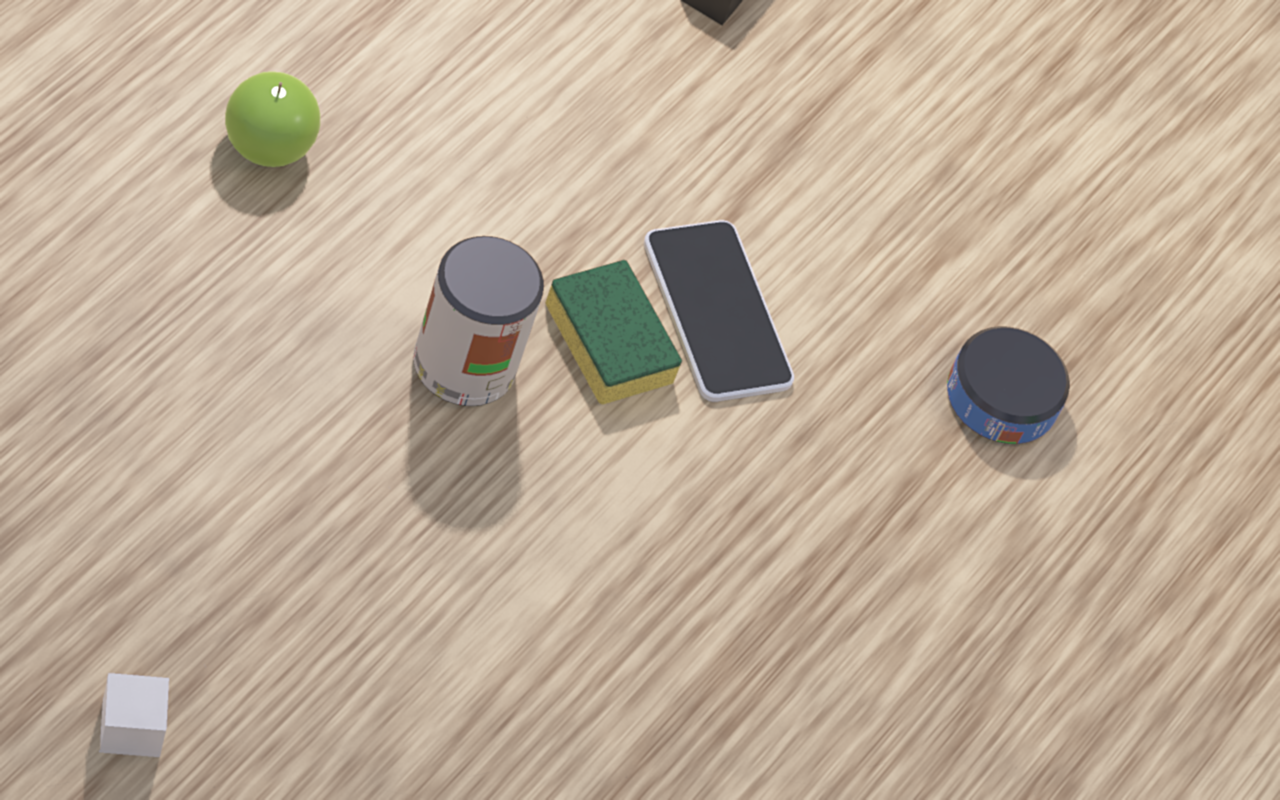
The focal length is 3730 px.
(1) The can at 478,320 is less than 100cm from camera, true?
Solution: no
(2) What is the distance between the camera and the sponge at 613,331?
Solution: 265cm
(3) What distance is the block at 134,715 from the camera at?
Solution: 239cm
